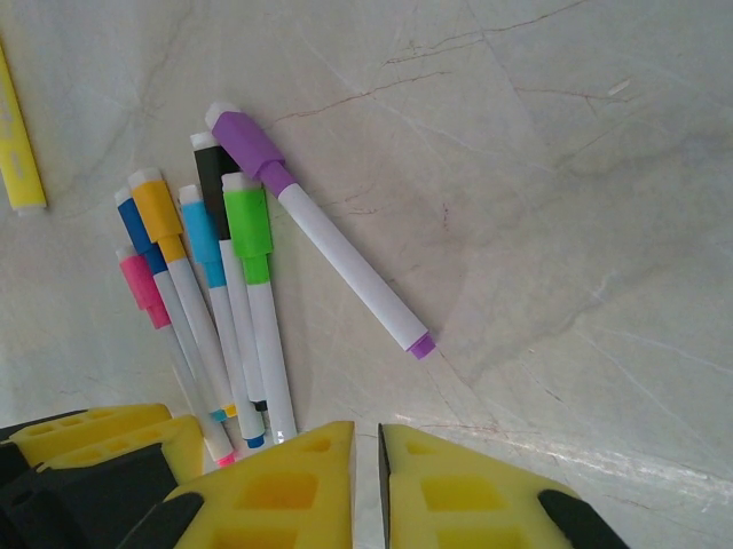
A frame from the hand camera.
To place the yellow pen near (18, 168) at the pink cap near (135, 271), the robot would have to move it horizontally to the right in the image.
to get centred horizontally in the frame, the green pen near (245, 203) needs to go right.
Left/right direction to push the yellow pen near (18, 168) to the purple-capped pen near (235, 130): right.
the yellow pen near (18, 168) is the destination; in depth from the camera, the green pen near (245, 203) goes farther
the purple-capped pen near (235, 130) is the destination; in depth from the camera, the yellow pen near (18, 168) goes closer
